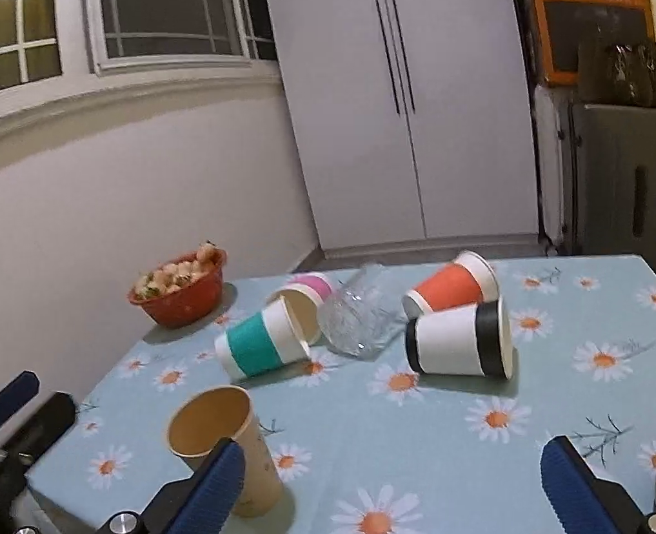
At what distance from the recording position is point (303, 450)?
0.313 metres

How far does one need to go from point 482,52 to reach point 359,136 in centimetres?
62.3

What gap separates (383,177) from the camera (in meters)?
1.676

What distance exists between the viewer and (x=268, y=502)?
0.844 ft

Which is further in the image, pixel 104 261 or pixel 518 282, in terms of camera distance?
pixel 104 261

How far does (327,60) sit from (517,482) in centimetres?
167.5

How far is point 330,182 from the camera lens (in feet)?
5.777

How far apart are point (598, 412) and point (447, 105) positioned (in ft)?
4.766

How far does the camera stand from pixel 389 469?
27.1 cm

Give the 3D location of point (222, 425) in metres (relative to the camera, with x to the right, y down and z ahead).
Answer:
(-0.084, 0.116, 0.277)

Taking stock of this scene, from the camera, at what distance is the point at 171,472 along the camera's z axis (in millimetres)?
320

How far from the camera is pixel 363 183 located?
5.623ft

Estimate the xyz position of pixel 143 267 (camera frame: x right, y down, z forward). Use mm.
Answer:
(-484, -15, 961)

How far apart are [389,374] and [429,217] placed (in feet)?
4.579

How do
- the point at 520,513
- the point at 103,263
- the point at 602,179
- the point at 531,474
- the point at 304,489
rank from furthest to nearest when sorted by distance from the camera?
the point at 602,179
the point at 103,263
the point at 304,489
the point at 531,474
the point at 520,513

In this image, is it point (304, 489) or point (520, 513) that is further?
point (304, 489)

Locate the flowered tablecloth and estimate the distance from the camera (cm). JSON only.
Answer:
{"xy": [427, 444], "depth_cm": 28.2}

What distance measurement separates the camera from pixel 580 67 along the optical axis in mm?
943
